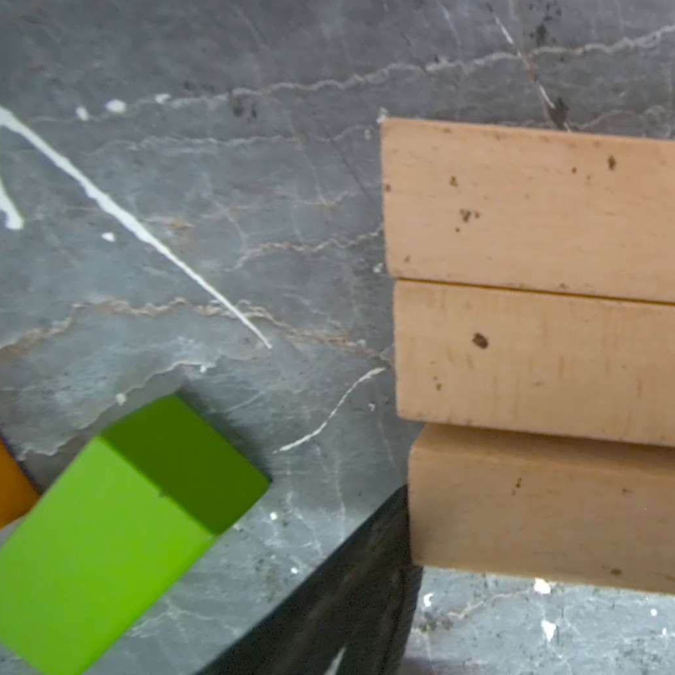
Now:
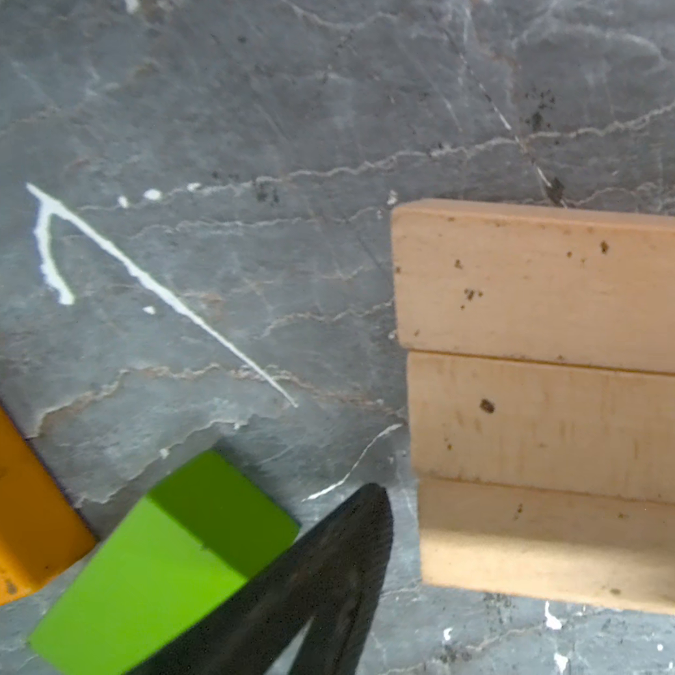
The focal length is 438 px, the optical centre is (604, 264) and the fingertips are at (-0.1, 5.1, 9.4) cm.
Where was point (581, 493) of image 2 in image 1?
[579, 438]
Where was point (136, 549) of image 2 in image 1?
[86, 498]
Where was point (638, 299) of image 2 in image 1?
[647, 220]
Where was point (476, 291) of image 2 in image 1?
[472, 211]
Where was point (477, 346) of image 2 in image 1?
[472, 273]
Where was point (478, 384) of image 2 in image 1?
[472, 316]
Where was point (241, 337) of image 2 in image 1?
[211, 269]
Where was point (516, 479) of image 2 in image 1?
[509, 422]
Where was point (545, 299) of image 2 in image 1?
[547, 220]
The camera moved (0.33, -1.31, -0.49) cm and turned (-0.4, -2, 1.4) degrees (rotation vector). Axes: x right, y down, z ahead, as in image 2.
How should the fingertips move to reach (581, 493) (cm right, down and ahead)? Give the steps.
Same point in image 1: (579, 438)
Lens distortion: small
Without the rotation = (579, 438) rotated by (0.4, 2, -1.4) degrees = (599, 435)
Shift in y = 435 − 493 = -58 px
Pixels from centre = 435 − 264 = 171 px
Depth = (focal length × move down − pixels from centre × move ahead) ÷ shift = (438 × (-1.31) − 171 × (-0.49)) ÷ (-58) = (-573.78 − (-83.79)) ÷ (-58) = -489.99 ÷ (-58) = 8.4 cm
Right of the camera ≈ -0.4 cm
Down from the camera ≈ 4.1 cm
Offset = (right, down, depth) − fingertips = (-0.4, 4.1, 8.4) − (-0.1, 5.1, 9.4) = (-0.3, -1.0, -1.0) cm
Would the fingertips close on that exact spot? maybe
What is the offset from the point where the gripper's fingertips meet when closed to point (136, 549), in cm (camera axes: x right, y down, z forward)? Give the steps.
Same point in image 1: (86, 498)
Lens distortion: small, but non-square pixels can throw off triangulation
Depth ≈ 9.5 cm
Right of the camera ≈ -10.2 cm
Down from the camera ≈ 5.8 cm
Offset = (right, down, depth) − fingertips = (-10.2, 5.8, 9.5) − (-0.1, 5.1, 9.4) = (-10.1, 0.7, 0.1) cm
Would the fingertips close on that exact spot? no
